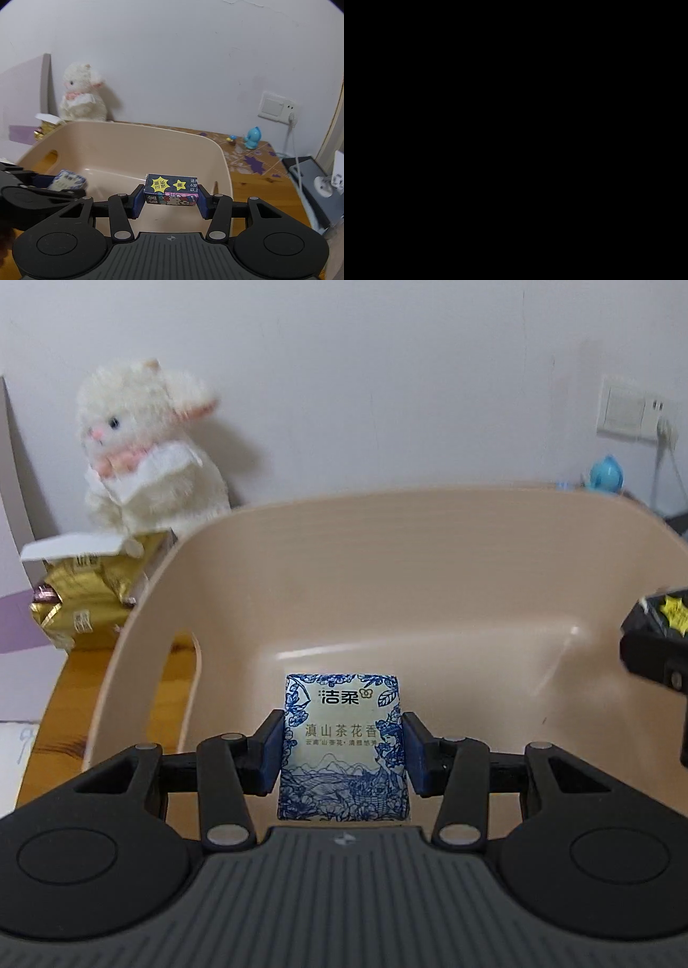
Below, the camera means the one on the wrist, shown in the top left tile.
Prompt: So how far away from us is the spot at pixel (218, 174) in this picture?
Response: 219 millimetres.

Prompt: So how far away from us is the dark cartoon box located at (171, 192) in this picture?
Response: 127 millimetres.

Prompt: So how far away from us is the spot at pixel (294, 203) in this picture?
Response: 286 millimetres.

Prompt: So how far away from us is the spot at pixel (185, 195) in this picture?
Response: 125 millimetres.

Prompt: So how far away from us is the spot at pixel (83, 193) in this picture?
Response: 181 millimetres.

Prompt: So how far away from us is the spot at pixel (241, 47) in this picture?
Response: 368 millimetres.

